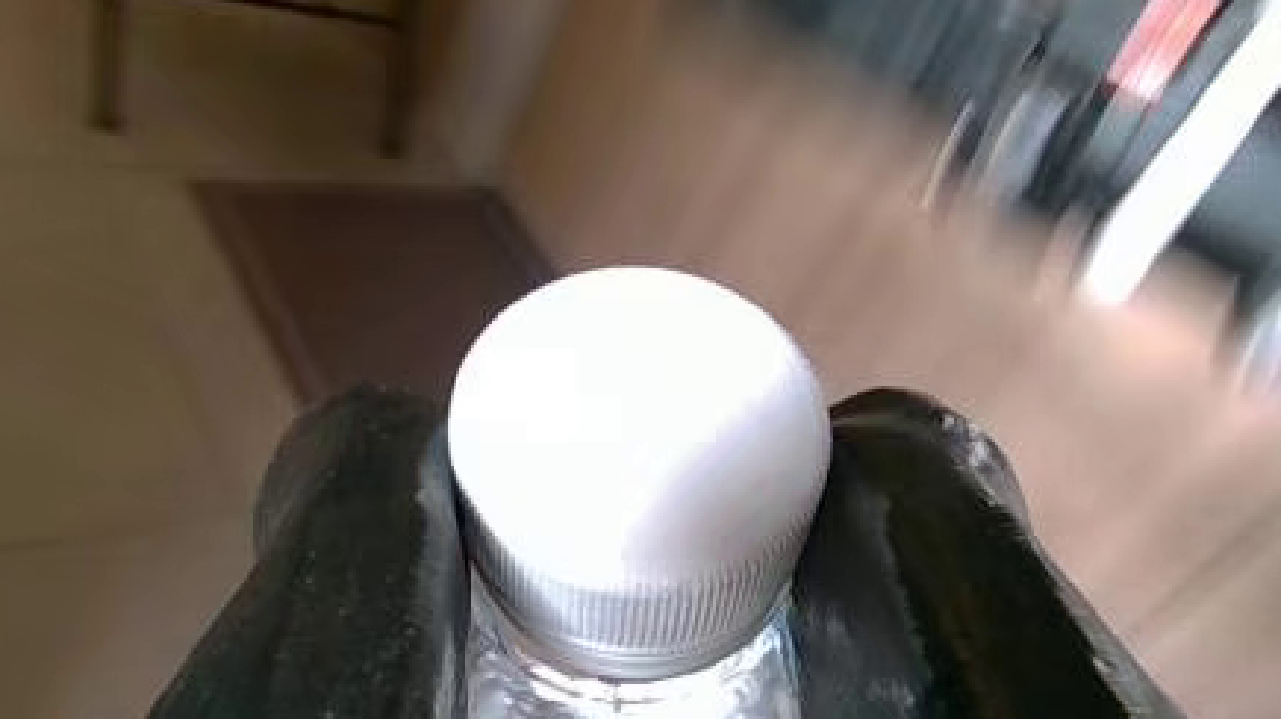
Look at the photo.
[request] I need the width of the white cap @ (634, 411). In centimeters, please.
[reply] 2.6 cm.
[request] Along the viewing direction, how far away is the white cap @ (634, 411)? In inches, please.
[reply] 3.3 in.
